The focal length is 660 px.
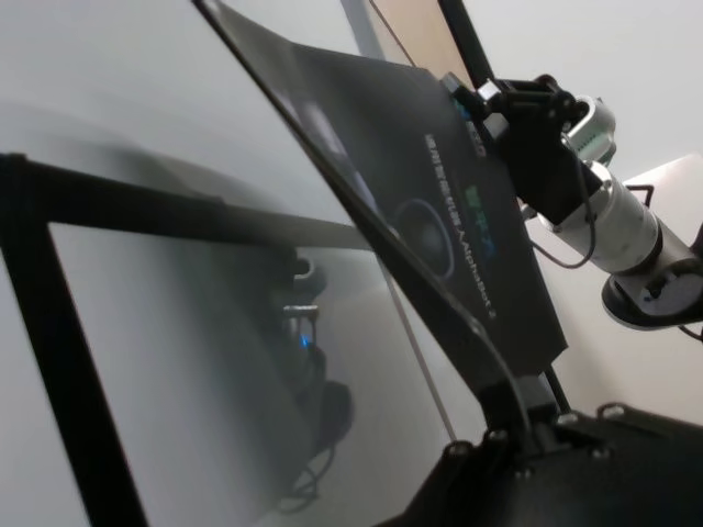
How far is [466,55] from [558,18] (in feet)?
0.768

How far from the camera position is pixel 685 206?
61.02 inches

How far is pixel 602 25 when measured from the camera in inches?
60.35

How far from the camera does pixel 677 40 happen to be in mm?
1515

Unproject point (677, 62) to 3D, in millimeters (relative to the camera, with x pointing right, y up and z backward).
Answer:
(727, 490, -1526)

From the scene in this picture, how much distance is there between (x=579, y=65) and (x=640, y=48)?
136mm

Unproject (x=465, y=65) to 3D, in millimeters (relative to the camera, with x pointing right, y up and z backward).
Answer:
(246, 490, -1544)

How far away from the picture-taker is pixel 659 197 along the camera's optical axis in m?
1.560

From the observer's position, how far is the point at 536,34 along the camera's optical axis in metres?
1.558

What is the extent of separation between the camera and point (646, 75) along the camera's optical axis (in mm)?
1544

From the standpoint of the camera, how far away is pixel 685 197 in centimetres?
155.5

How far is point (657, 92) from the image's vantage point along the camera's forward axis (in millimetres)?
1546

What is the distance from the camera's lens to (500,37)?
1.571 m

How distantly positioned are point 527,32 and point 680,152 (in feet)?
1.487

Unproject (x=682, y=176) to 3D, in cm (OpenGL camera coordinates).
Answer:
(75.6, 23.4, -156.0)
